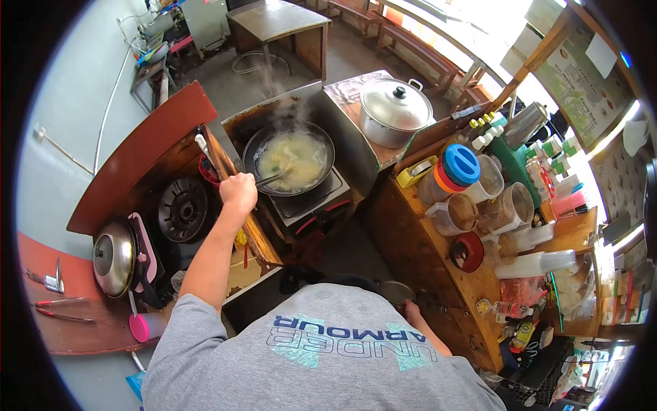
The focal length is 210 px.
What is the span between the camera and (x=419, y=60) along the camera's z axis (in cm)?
189.5

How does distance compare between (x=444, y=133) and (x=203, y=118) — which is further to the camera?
(x=444, y=133)

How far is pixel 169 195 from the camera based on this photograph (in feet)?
2.042

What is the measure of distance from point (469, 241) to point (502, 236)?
0.682 feet

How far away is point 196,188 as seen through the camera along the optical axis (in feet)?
2.186

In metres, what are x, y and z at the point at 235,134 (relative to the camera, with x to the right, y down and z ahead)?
(-0.375, -0.278, 0.654)

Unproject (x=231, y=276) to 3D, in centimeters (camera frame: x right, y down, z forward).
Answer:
(-42.0, 24.7, 71.4)

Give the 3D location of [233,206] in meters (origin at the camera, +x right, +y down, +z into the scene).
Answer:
(-0.224, -0.011, 0.404)

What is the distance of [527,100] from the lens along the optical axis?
41.24 inches

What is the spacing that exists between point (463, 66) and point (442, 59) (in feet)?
0.936

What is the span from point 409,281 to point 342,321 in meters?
0.973

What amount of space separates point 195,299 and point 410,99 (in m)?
0.966

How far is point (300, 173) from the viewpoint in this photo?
71.7cm

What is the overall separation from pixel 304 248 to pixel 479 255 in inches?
33.02

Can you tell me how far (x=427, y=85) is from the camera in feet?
6.773

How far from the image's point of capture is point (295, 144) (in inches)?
29.58

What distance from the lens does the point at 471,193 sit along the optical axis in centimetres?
64.9

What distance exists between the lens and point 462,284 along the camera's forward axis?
699mm

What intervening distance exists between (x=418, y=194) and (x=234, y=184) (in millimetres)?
643
